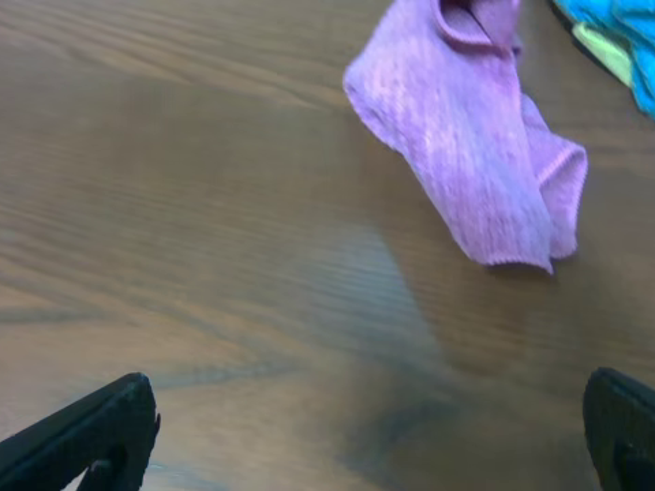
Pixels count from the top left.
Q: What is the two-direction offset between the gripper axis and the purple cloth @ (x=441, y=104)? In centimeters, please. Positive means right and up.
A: [4.2, 4.1]
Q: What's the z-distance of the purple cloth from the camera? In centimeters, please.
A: 23.7
